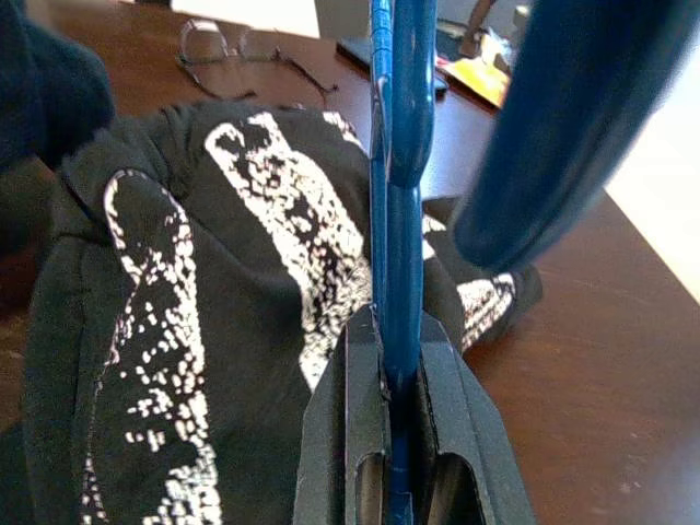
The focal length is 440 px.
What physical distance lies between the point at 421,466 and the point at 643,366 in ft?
1.084

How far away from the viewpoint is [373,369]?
2.98 inches

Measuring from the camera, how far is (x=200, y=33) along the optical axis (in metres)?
0.533

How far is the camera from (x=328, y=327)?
0.616ft

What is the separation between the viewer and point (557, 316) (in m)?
0.345

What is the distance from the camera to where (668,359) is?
336mm

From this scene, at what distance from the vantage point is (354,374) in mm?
75

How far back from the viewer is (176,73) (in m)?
0.440

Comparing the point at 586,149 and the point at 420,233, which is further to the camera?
the point at 420,233

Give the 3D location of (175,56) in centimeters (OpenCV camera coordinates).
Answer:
(-18.8, -21.1, 47.1)

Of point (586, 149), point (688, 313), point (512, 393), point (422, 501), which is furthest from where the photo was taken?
point (688, 313)

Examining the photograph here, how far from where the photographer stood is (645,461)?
258mm

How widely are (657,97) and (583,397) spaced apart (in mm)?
285

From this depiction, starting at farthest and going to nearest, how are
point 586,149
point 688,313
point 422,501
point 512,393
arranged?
point 688,313 > point 512,393 > point 422,501 > point 586,149

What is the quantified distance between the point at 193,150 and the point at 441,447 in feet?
0.545

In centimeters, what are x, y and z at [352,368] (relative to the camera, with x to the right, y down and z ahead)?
(0.0, 2.0, 7.6)

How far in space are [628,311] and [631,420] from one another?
0.129 meters

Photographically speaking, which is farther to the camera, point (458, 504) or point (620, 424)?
point (620, 424)

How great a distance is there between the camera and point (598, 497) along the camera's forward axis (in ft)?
0.769

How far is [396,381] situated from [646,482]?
256mm

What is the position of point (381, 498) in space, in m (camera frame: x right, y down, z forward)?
(0.004, 0.036, 0.064)
